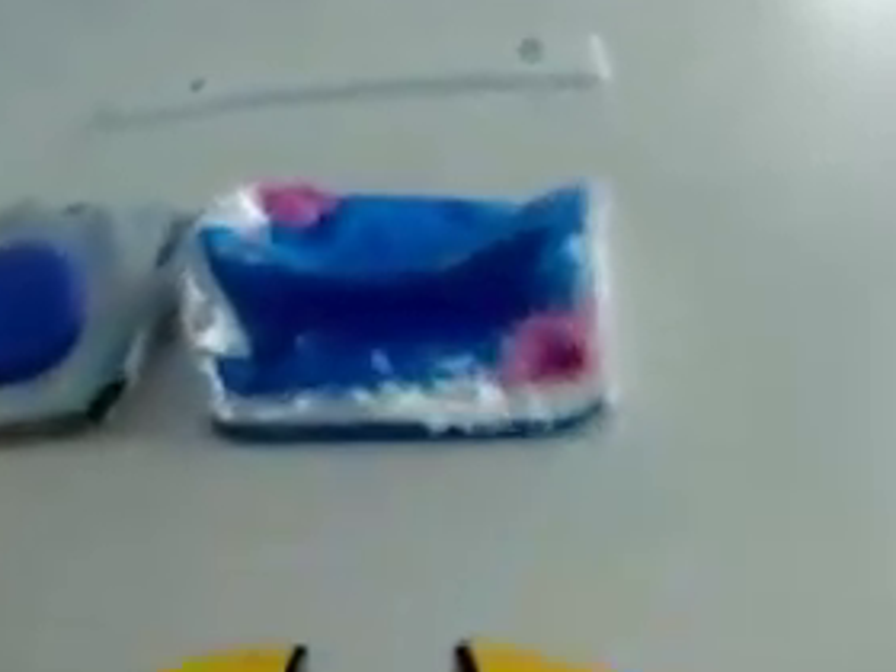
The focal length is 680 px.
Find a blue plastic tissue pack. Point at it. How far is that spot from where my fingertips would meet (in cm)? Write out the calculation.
Where the fingertips would meet: pixel (423, 623), depth ≈ 12.8 cm
Blue plastic tissue pack: pixel (347, 318), depth ≈ 22.7 cm
Forward = object depth − fingertip depth = 22.7 − 12.8 = 9.9 cm
Right of the fingertips ≈ -1.8 cm
Down from the fingertips ≈ -6.5 cm
Total distance = √(forward² + right² + down²) = √(9.9² + (-1.8)² + (-6.5)²) = 12.0 cm
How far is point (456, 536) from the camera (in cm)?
19.0
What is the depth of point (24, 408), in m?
0.232
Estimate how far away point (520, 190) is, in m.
0.277
